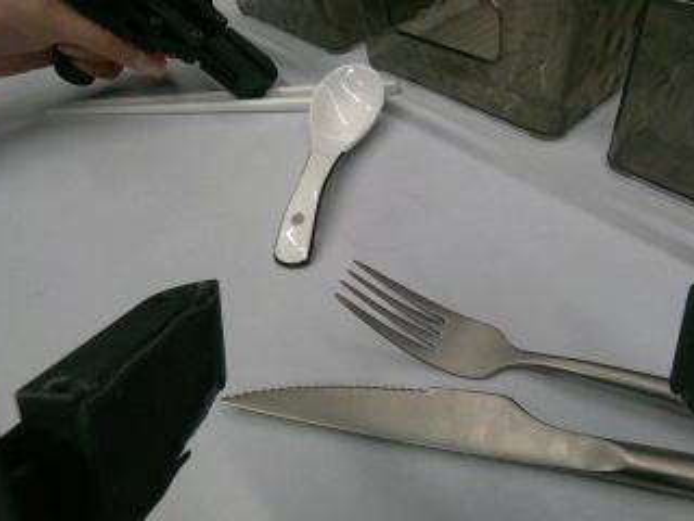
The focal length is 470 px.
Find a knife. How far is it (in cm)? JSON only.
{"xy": [467, 422], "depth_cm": 14.7}
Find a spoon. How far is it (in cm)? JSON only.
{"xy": [345, 105], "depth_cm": 26.0}
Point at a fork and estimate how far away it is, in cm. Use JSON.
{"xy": [454, 341], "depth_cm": 16.8}
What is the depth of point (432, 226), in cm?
20.8
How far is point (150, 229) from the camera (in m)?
0.236
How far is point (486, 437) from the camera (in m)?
0.143
